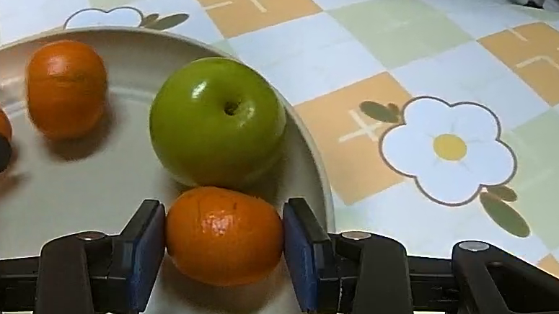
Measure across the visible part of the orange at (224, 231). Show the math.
Real span ≈ 2.6 cm
Endpoints: (224, 189), (224, 285)
Span in the image = 285 - 189 = 96 px
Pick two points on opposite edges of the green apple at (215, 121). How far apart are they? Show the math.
Real span ≈ 4.5 cm
Endpoints: (149, 117), (285, 127)
Span in the image = √((285 - 149)² + (127 - 117)²) = 136 px
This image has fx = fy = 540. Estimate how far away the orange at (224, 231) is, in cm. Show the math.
Distance = focal length × real span / span in the image = 540 × 2.6 / 96 = 14.6 cm
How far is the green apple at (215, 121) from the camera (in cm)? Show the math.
Distance = focal length × real span / span in the image = 540 × 4.5 / 136 = 17.9 cm
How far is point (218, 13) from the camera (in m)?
0.285
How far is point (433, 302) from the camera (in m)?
0.085
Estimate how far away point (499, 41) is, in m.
0.249
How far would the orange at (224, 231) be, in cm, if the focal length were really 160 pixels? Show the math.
Distance = focal length × real span / span in the image = 160 × 2.6 / 96 = 4.3 cm
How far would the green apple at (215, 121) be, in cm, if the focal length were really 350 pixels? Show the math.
Distance = focal length × real span / span in the image = 350 × 4.5 / 136 = 11.6 cm
